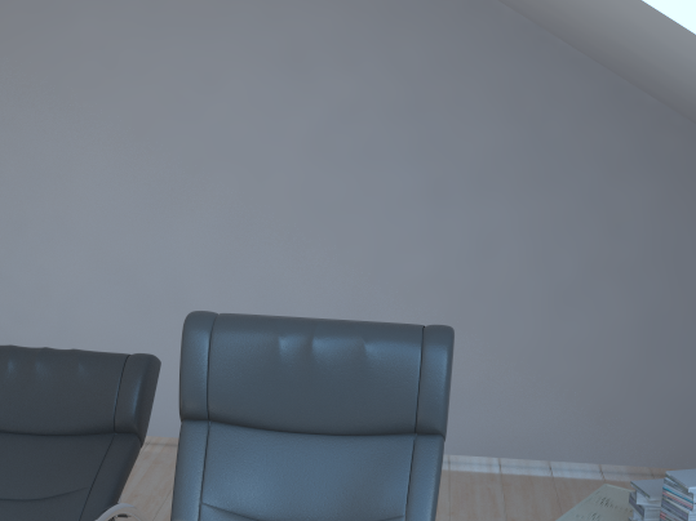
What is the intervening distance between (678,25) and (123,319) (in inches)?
148

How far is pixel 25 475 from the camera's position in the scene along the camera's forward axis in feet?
11.8

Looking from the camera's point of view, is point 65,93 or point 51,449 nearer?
point 51,449

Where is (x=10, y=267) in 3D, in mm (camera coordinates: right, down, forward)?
(-1615, 39, 5580)

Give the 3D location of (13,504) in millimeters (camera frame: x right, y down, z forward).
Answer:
(-1027, 752, 3512)

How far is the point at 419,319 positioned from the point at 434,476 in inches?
98.6

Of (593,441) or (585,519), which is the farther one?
(593,441)

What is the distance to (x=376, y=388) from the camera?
3.04 meters

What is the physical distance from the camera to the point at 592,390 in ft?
17.9

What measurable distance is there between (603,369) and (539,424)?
414 mm

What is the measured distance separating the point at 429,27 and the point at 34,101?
1.85 meters

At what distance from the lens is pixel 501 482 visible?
5.34m

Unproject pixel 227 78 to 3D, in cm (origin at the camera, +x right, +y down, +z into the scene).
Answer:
(-54, -83, 533)

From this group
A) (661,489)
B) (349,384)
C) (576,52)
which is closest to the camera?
(349,384)

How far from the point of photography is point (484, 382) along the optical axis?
18.0 ft

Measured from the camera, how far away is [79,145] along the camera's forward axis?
5.44 metres

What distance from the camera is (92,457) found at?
143 inches

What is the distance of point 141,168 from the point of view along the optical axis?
5.44 meters

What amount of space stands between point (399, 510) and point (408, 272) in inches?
101

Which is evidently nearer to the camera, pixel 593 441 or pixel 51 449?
pixel 51 449

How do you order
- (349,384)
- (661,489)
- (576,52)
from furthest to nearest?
(576,52), (661,489), (349,384)

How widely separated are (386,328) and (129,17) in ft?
9.11

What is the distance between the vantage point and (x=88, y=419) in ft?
12.2
